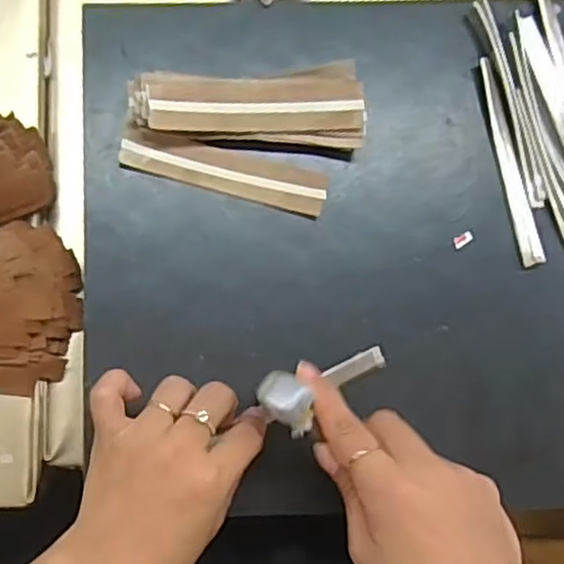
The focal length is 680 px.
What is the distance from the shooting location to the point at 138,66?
418 millimetres

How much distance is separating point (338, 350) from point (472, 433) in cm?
9.4

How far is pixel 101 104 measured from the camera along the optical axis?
412mm

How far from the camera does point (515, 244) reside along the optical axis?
429 mm

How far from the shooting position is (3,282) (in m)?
0.374

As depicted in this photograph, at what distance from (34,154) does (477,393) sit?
11.62 inches

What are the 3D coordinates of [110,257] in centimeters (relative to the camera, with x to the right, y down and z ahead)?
(-10.2, -1.3, 39.7)

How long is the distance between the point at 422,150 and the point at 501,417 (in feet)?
0.542

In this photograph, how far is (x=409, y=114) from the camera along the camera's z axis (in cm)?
43.4

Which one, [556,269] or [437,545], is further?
[556,269]

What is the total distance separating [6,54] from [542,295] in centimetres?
35.4

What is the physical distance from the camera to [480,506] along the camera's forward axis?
31.9 centimetres

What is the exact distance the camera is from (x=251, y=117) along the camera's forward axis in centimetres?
40.4

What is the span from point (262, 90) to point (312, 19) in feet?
0.199

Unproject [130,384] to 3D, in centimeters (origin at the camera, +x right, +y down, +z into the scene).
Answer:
(-8.0, 5.5, 34.8)

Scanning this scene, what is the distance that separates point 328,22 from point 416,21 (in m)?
0.052

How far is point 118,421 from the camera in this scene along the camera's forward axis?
0.333m

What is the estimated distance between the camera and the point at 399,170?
1.413 feet

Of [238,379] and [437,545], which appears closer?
[437,545]

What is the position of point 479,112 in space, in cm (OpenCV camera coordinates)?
(11.3, -9.5, 43.9)
